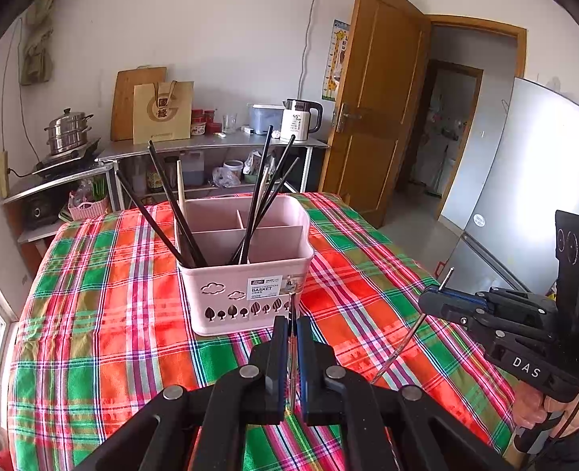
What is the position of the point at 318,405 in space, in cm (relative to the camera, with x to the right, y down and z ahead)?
(0.9, 5.2, 6.3)

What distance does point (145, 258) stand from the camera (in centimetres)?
37.6

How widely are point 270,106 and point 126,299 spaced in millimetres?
1288

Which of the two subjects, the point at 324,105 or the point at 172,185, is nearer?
the point at 172,185

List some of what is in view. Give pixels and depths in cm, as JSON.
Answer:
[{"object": "pink basket", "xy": [253, 287], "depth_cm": 26.3}]

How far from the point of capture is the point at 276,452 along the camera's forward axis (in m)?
0.17

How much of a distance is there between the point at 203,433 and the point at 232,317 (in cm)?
24.8

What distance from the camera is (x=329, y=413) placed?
60mm

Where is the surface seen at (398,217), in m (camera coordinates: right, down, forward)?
(1.152, -0.209, 2.442)

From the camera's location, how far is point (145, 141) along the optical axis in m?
1.03

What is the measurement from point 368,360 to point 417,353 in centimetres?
8.2

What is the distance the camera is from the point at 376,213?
1.98 m

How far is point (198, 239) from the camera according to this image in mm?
259

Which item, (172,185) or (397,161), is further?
(397,161)

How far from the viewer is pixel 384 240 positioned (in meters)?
0.54

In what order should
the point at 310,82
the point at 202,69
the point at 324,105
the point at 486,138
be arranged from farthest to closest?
the point at 486,138 > the point at 324,105 > the point at 310,82 > the point at 202,69

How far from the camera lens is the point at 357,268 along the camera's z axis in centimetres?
43.6

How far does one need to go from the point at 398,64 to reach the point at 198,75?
1.26 m
